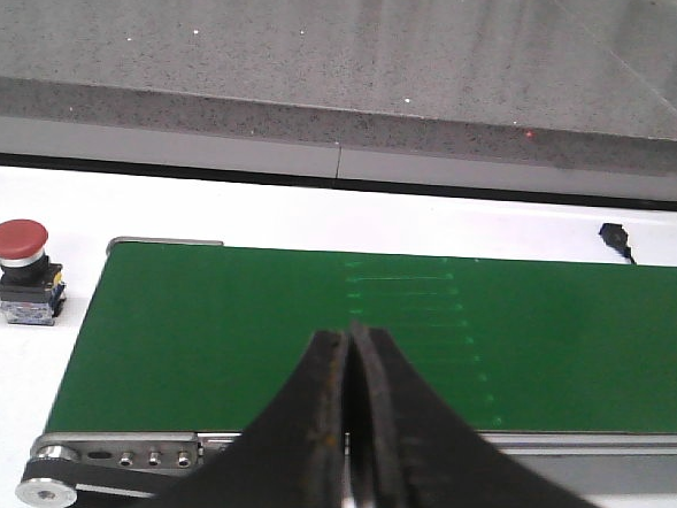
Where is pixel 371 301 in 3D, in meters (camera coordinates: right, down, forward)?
(0.023, 0.033, 0.393)

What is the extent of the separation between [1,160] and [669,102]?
73.9 cm

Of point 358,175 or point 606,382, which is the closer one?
point 606,382

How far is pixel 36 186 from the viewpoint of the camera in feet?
1.820

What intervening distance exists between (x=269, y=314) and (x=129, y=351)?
0.285ft

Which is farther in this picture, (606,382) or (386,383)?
(606,382)

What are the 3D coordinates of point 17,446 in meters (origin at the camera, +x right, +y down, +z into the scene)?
(-0.199, 0.119, 0.362)

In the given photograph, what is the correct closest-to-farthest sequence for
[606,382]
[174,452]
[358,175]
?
[174,452]
[606,382]
[358,175]

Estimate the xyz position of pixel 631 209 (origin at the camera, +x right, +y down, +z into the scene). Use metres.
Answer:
(0.341, -0.052, 0.658)

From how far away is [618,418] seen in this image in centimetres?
34.3

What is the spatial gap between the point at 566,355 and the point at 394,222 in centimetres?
24.8

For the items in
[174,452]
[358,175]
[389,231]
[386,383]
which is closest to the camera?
[386,383]

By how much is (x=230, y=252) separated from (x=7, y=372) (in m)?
0.171

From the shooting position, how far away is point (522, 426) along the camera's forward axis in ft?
1.086

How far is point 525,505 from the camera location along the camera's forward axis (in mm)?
55

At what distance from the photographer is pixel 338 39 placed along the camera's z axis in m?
0.688

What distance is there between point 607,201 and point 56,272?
0.564m

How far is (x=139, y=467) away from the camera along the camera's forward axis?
30.4cm

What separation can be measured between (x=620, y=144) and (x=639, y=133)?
0.024 meters

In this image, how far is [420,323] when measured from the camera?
38.3 centimetres

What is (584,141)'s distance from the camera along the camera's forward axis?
23.09 inches

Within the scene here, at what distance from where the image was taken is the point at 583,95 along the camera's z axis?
648 mm

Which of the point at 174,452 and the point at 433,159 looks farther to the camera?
the point at 433,159
